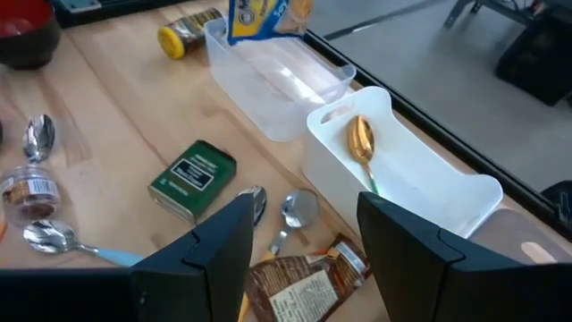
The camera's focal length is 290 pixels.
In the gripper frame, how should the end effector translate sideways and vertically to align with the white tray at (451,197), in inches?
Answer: right by 7.7 inches, down by 4.5 inches
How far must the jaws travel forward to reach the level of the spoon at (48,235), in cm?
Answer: roughly 13.6 centimeters
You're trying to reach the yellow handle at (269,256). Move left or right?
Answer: left
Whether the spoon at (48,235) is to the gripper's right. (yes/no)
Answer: no
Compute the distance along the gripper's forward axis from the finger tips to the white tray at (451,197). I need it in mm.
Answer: roughly 225 millimeters
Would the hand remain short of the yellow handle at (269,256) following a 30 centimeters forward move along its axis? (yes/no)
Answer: no
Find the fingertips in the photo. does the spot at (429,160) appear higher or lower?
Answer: higher
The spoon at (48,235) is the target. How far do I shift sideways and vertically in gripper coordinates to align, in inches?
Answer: left by 9.3 inches, down by 4.3 inches
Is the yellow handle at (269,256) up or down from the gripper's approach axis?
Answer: down
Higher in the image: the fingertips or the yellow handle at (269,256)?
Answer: the fingertips
